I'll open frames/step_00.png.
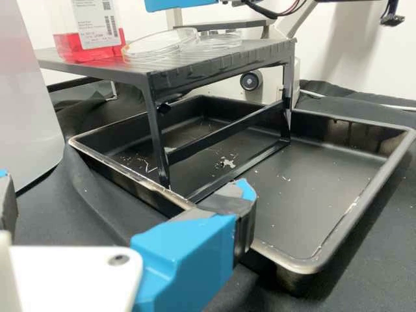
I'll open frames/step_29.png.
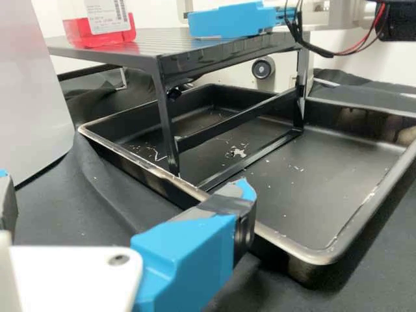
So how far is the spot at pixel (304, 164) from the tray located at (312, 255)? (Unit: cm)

20.0 cm

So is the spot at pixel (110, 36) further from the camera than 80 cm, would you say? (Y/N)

N

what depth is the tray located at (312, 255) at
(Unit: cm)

18.9 cm

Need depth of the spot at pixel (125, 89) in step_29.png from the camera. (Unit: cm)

80.9 cm

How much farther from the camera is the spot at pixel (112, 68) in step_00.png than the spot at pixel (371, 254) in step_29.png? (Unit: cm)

5.6 cm

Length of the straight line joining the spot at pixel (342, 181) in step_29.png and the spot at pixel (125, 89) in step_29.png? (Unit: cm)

64.4 cm

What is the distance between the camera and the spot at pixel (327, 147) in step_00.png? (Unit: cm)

44.2 cm

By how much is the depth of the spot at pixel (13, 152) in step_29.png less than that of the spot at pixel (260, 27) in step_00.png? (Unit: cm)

22.2 cm

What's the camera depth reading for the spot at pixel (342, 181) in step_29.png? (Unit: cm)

33.5 cm

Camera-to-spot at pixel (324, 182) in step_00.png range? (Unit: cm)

36.2 cm

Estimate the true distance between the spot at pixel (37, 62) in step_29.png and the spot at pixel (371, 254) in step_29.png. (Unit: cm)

43.8 cm

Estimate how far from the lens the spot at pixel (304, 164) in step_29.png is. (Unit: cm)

37.3 cm

